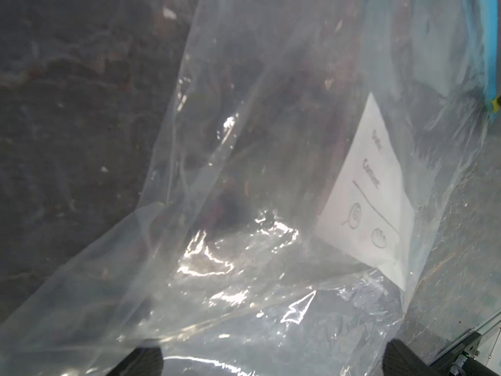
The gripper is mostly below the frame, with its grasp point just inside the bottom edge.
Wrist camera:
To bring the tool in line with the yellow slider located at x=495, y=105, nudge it right.
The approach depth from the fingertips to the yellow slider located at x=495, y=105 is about 0.19 meters.
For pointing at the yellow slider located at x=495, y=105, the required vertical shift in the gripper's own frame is up.
